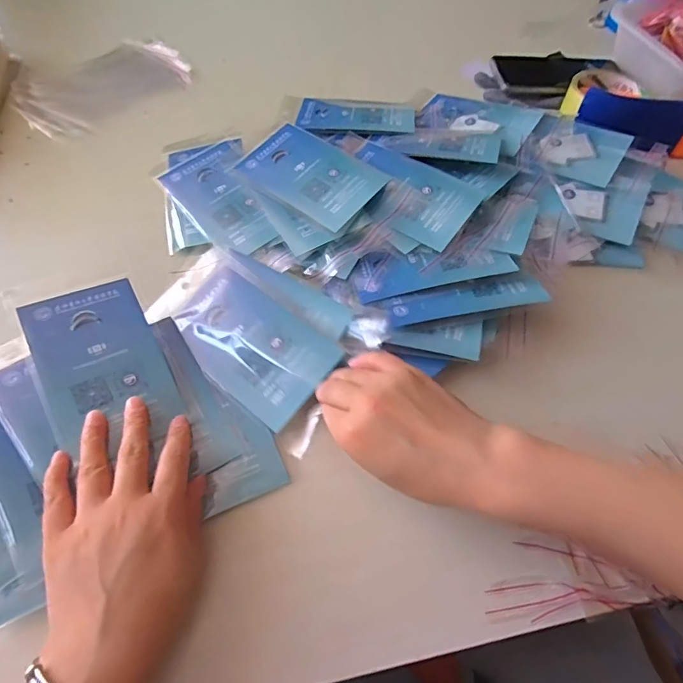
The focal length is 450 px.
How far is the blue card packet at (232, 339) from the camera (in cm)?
36.9
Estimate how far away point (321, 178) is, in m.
0.433
